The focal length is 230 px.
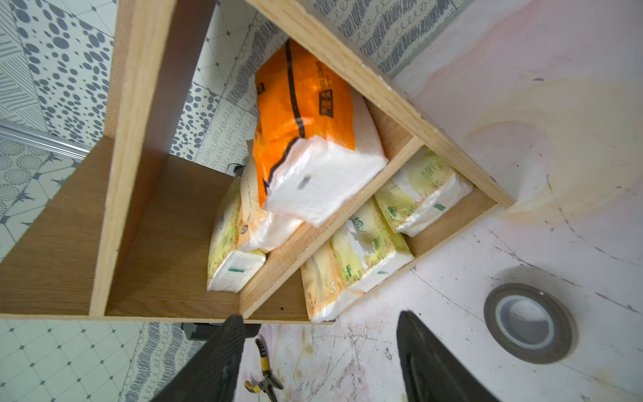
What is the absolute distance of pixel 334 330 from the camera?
1.284 ft

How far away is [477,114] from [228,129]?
21.88 inches

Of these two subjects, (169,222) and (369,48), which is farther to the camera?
(369,48)

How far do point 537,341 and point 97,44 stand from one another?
0.757 m

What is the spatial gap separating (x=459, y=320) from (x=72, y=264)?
1.379 ft

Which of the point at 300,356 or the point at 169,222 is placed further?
the point at 300,356

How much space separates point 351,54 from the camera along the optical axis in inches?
4.27

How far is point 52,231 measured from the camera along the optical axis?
24.3 cm

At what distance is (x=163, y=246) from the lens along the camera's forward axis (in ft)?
0.992

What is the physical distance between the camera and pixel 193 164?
42.2cm

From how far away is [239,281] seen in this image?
30.1 centimetres

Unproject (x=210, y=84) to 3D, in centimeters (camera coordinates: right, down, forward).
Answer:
(-24.2, -23.4, 50.2)

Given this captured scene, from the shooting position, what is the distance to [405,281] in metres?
0.312

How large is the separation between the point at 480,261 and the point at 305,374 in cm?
36.0

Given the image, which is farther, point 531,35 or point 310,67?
point 531,35

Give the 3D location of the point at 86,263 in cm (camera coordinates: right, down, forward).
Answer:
(-25.2, 6.8, 24.4)

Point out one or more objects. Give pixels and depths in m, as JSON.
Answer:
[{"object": "grey tape roll", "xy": [528, 322], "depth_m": 0.203}]

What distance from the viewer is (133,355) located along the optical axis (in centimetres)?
56.5
